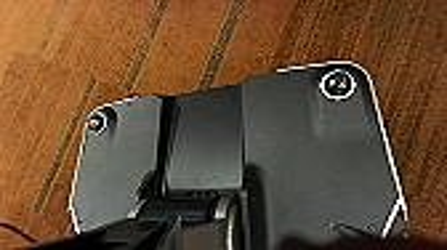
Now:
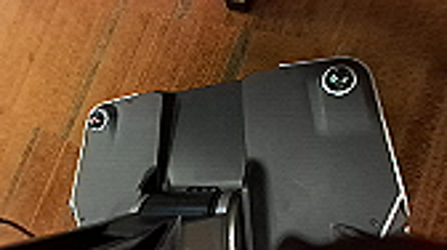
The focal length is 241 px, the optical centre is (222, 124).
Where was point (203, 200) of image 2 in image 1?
moved
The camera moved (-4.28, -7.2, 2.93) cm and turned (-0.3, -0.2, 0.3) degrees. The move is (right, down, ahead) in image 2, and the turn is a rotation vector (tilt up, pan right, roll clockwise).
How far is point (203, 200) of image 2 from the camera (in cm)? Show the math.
Same point in image 1: it moved, so can't triangulate
Depth ≈ 37.6 cm
